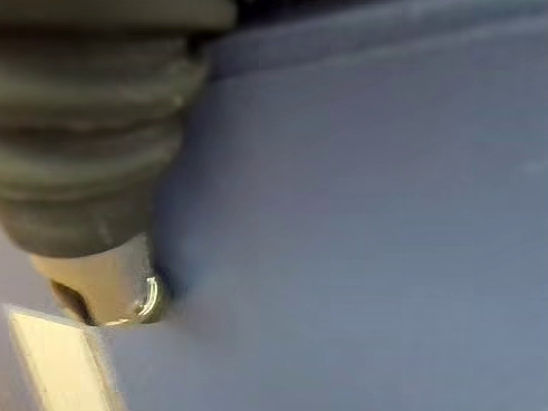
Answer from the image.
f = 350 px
the surface at [419, 126] camera depth: 6.1 centimeters
distance camera to the surface at [527, 337]: 6.7 centimeters
depth diff the surface at [125, 403] - the surface at [179, 154]: 3.7 centimeters
the surface at [239, 184] depth from viewpoint: 7.2 centimeters
depth at the surface at [270, 210]: 7.2 centimeters
distance from camera to the surface at [211, 346]: 8.8 centimeters
